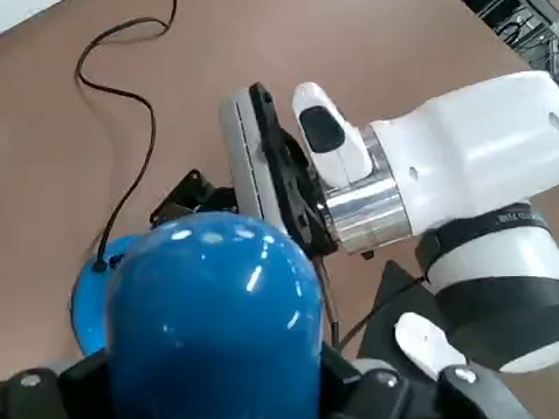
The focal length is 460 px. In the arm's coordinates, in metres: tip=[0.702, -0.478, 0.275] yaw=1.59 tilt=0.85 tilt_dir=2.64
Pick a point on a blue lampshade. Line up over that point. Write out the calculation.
Blue lampshade: pixel (214, 330)
Going straight down, the gripper lands at: (228, 325)
Error right in the picture ≈ -0.024 m
Error up in the picture ≈ -0.015 m
Picture right, in the arm's axes = (cos(yaw), sin(yaw)) = (cos(1.59), sin(1.59)) = (-0.019, 1.000)
Picture up, in the arm's axes = (-sin(yaw), cos(yaw)) = (-1.000, -0.019)
Move = error right × picture right + error up × picture up = -0.024 × (-0.019, 1.000) + (-0.015) × (-1.000, -0.019) = (0.015, -0.024) m
New position = tip + move = (0.702, -0.478) + (0.015, -0.024) = (0.717, -0.502) m
Length of the move = √(0.015² + (-0.024)²) = 0.028 m
Lined up before moving (within 0.02 m)? 0.028 ≥ 0.02, so no
